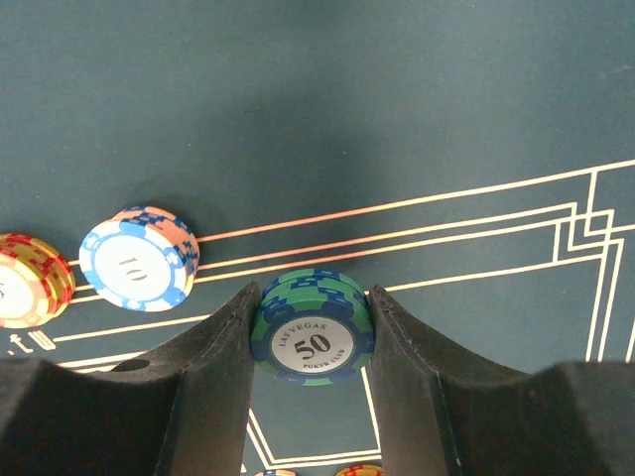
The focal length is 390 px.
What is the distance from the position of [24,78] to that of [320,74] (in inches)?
4.05

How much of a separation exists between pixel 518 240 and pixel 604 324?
2.67 inches

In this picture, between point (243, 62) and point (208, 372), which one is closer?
point (208, 372)

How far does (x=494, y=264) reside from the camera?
165 millimetres

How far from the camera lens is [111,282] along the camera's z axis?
149mm

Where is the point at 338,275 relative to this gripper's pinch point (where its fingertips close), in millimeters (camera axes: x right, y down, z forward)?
(9, -8, -16)

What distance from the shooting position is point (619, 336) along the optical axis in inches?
7.19

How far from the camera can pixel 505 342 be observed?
7.31 inches

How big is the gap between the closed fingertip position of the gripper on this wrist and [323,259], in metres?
0.021

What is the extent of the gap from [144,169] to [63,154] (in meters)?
0.030

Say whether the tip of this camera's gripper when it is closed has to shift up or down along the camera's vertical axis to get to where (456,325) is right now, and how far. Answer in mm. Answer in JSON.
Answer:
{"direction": "down", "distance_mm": 19}

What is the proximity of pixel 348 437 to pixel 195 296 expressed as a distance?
124mm

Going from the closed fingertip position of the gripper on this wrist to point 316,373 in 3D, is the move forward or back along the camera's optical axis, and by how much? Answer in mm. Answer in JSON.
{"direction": "back", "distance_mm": 18}

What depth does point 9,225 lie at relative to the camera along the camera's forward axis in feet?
0.526

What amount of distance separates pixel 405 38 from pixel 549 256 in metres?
0.106

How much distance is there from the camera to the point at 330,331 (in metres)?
0.122

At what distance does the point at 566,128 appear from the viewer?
138 millimetres

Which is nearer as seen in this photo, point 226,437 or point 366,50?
point 226,437

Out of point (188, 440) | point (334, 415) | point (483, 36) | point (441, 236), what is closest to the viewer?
point (188, 440)

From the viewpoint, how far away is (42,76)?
0.133 metres

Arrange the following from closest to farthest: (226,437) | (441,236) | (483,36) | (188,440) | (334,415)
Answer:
(188,440) < (226,437) < (483,36) < (441,236) < (334,415)

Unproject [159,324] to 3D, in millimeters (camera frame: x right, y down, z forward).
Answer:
(-76, 40, 185)

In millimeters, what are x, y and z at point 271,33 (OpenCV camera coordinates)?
(-15, -68, 125)

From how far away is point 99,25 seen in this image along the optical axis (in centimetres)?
12.5

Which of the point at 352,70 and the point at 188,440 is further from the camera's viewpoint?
the point at 352,70

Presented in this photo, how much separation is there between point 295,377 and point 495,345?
4.26 inches

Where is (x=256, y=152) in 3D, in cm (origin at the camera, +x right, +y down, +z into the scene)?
(-2.3, -3.3, 14.4)
